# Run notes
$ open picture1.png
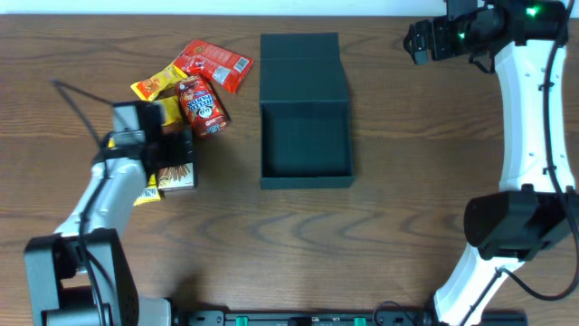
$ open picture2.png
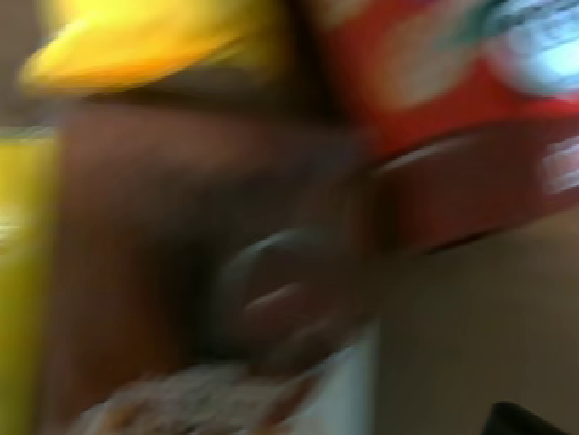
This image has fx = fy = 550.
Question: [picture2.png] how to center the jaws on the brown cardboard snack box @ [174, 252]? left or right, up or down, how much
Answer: Left 0.4 inches / up 0.6 inches.

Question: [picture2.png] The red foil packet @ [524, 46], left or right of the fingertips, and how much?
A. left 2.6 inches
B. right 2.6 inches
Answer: B

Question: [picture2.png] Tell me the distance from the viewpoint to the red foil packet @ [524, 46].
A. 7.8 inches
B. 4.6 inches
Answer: B

